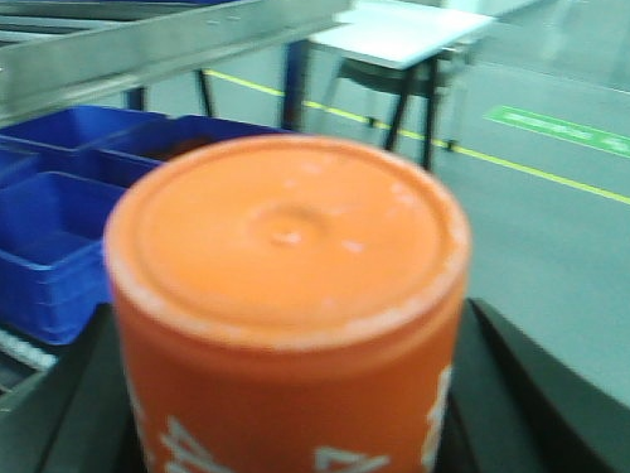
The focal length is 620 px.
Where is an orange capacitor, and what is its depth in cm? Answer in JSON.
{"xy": [287, 308], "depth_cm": 7.1}
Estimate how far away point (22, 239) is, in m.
1.456
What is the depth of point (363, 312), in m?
0.070
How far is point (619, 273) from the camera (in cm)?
282.0
